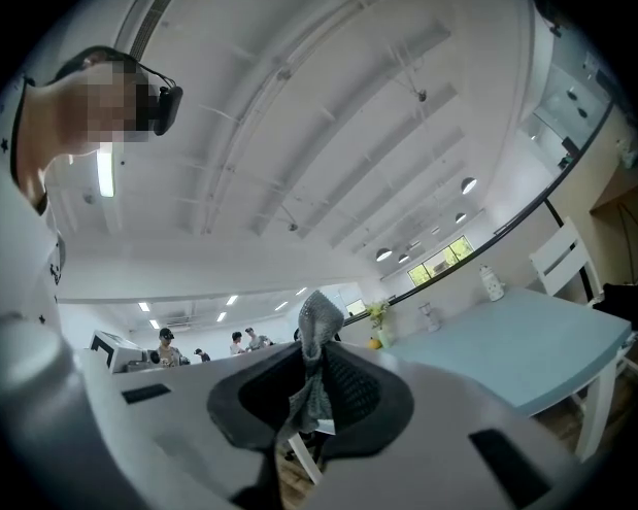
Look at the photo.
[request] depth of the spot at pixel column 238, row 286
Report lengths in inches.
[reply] about 102.3 inches
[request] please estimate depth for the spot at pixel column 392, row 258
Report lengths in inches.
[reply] about 242.5 inches
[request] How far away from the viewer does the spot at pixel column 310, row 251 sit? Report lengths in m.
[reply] about 4.435 meters
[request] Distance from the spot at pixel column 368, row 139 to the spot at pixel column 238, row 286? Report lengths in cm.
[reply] about 388.9 centimeters
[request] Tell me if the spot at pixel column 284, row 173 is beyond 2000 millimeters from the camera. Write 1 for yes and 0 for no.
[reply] 1
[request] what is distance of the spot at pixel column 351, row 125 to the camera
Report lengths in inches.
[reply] about 93.2 inches
